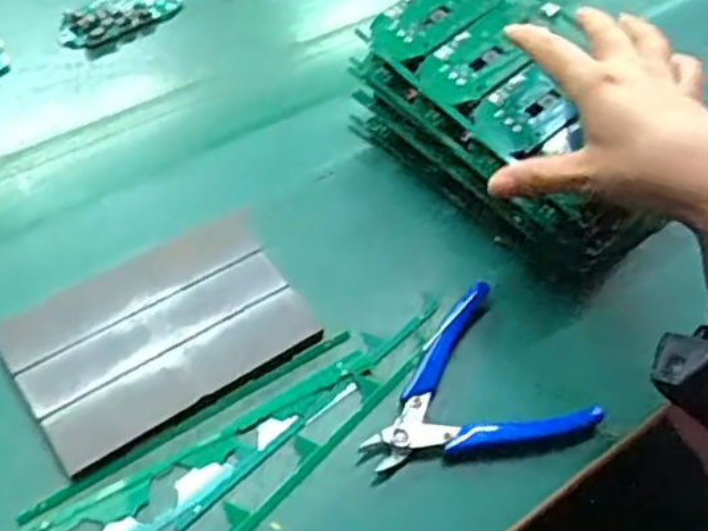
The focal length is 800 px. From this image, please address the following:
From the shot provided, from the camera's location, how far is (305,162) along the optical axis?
0.559 metres

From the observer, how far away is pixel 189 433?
40.2 cm

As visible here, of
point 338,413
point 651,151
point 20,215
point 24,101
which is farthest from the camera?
point 24,101

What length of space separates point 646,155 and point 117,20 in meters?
0.411

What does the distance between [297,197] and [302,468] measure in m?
0.208

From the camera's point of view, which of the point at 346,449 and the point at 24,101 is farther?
the point at 24,101

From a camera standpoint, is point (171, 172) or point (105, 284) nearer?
point (105, 284)

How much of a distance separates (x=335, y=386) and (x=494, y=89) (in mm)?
205

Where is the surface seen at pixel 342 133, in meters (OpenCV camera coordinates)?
(-0.008, -0.093, 0.559)

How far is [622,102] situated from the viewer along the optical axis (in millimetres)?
392

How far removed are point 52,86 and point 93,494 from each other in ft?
1.040

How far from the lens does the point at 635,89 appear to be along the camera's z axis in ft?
1.294

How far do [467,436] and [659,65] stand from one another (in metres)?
0.218

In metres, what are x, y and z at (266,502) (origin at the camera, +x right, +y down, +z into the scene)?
(-0.042, 0.115, 0.388)

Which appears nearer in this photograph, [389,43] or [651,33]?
[651,33]

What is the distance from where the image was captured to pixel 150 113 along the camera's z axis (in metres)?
0.554

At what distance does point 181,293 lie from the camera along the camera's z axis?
44.2 cm

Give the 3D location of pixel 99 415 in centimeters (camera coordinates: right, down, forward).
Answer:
(-12.8, 7.5, 40.0)

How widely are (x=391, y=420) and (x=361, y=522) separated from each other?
0.174 ft

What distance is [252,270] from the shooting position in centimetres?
45.4

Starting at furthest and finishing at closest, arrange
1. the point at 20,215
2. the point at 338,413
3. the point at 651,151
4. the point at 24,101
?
1. the point at 24,101
2. the point at 20,215
3. the point at 338,413
4. the point at 651,151

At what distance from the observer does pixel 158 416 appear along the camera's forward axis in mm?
404

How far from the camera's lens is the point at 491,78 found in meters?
0.487
